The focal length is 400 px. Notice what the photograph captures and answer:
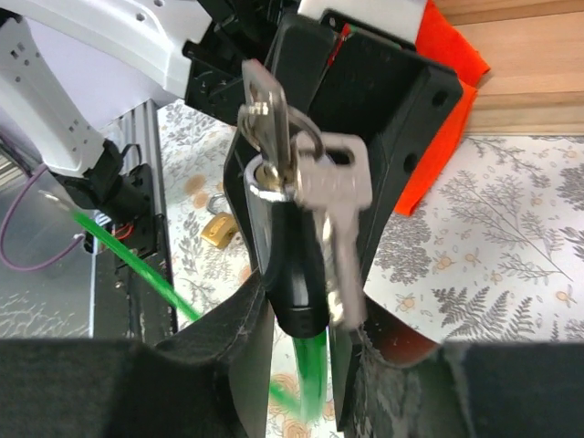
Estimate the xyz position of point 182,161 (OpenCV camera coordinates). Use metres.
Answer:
(-0.186, -0.099, 0.683)

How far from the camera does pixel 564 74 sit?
480 mm

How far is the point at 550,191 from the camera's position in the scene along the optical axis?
413 millimetres

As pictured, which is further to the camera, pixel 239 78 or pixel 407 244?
pixel 407 244

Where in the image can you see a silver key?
[265,101]

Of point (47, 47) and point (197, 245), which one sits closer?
point (197, 245)

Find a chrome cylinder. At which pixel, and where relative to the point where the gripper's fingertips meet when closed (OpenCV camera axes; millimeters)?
(292, 265), offset (-4, -7, -34)

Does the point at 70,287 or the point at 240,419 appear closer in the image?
the point at 240,419

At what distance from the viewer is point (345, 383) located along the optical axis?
9.6 cm

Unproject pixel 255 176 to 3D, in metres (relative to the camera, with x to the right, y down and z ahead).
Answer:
(-0.010, -0.012, 0.112)

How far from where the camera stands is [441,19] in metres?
0.553

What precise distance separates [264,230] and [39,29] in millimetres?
787

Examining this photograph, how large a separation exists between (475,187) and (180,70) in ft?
1.120

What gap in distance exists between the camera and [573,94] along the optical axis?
402mm

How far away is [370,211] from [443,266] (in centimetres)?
25.8

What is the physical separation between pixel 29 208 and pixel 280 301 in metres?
0.834

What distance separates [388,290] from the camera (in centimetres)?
42.3

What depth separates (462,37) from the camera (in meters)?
0.533

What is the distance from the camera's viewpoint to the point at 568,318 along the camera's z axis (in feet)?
1.129
